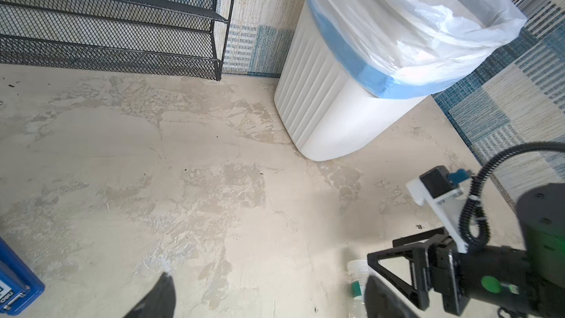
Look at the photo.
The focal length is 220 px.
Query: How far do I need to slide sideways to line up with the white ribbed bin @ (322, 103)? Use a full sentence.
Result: Measured sideways from the fingers, the position of the white ribbed bin @ (322, 103) is 9.0 cm right.
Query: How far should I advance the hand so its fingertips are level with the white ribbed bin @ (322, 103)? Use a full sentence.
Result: To be level with the white ribbed bin @ (322, 103), the gripper must still advance 29.6 cm.
